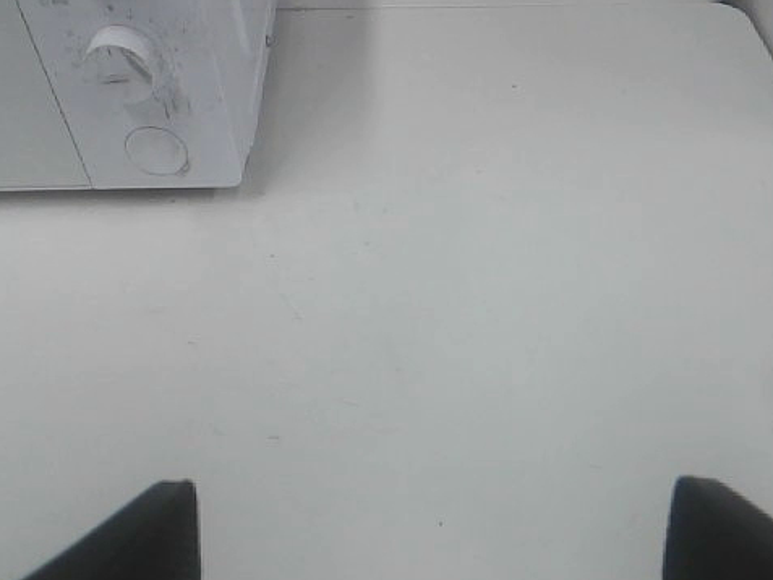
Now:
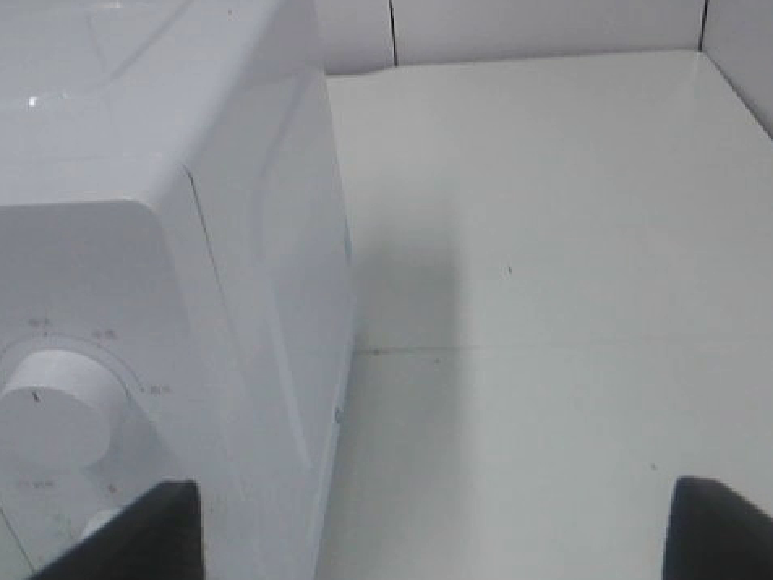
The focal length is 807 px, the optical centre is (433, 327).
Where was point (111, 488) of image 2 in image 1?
[109, 7]
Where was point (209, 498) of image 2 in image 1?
[181, 17]
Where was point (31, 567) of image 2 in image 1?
[49, 82]
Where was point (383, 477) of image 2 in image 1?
[306, 91]
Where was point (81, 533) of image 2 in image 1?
[87, 49]
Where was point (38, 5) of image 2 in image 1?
out of view
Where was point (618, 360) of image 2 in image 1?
[499, 18]
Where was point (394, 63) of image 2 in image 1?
out of view
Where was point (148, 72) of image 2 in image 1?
out of view
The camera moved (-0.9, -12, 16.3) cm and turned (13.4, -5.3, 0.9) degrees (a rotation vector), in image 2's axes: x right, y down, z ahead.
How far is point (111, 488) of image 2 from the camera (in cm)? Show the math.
Same point in image 1: (109, 7)
Lens distortion: small
With the camera's turn undone = (109, 7) rotated by (-13.4, 5.3, -0.9) degrees = (206, 221)
Parallax in y = 221 - 488 = -267 px
Pixels from centre = 221 - 327 = -106 px
Depth = (focal length * move down - pixels from centre * move ahead) / parallax = (807 * (-12) - (-106) * 16.3) / (-267) = (-9684 - (-1727.8)) / (-267) = -7956.2 / (-267) = 29.8 cm
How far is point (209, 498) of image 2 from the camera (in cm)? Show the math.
Same point in image 1: (181, 17)
Lens distortion: small
With the camera's turn undone = (181, 17) rotated by (-13.4, 5.3, -0.9) degrees = (270, 227)
Parallax in y = 227 - 498 = -271 px
Pixels from centre = 227 - 327 = -100 px
Depth = (focal length * move down - pixels from centre * move ahead) / parallax = (807 * (-12) - (-100) * 16.3) / (-271) = (-9684 - (-1630)) / (-271) = -8054 / (-271) = 29.7 cm
